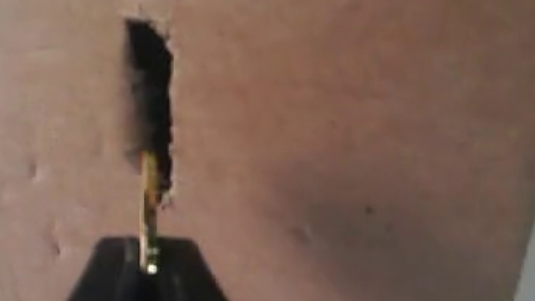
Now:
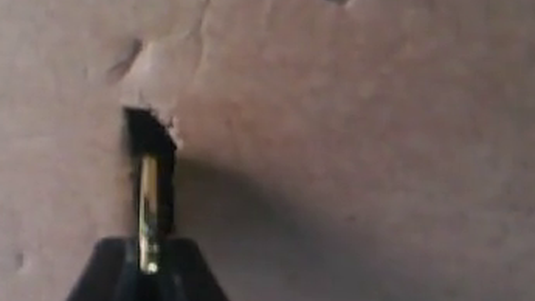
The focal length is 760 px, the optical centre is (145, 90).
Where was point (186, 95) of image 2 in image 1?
[181, 7]
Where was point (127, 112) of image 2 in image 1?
[129, 24]
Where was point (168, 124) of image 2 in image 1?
[165, 36]
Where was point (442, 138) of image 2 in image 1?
[411, 45]
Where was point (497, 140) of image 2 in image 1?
[460, 45]
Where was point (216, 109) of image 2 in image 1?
[208, 19]
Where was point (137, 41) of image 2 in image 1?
out of view
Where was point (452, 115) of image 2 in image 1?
[419, 22]
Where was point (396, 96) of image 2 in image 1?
[369, 5]
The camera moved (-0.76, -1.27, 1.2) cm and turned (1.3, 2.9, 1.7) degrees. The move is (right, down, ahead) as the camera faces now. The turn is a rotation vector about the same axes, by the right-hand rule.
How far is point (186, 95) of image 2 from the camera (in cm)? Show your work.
In image 1: (181, 7)
Lens distortion: small
Corrected for the turn = (181, 7) rotated by (-1.3, -2.9, -1.7) degrees = (140, 24)
Parallax in y = 24 - 95 = -71 px
Pixels from centre = 24 - 90 = -66 px
Depth = (focal length * move down - pixels from centre * move ahead) / parallax = (760 * (-1.27) - (-66) * 1.2) / (-71) = (-965.2 - (-79.2)) / (-71) = -886 / (-71) = 12.5 cm
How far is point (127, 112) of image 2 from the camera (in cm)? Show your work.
In image 1: (129, 24)
Lens distortion: small
Corrected for the turn = (129, 24) rotated by (-1.3, -2.9, -1.7) degrees = (89, 42)
Parallax in y = 42 - 112 = -70 px
Pixels from centre = 42 - 90 = -48 px
Depth = (focal length * move down - pixels from centre * move ahead) / parallax = (760 * (-1.27) - (-48) * 1.2) / (-70) = (-965.2 - (-57.6)) / (-70) = -907.6 / (-70) = 13.0 cm
